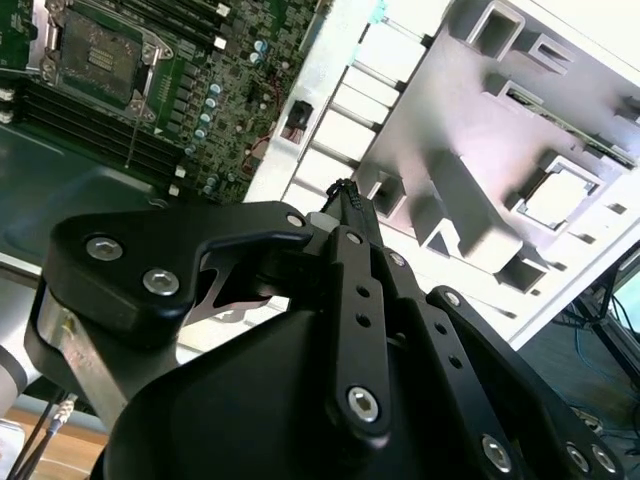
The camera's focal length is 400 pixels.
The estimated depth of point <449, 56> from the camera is 31.7 cm.
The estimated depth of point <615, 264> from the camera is 114.7 cm.
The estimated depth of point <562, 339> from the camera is 157.1 cm.
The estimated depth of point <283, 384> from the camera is 7.1 cm.
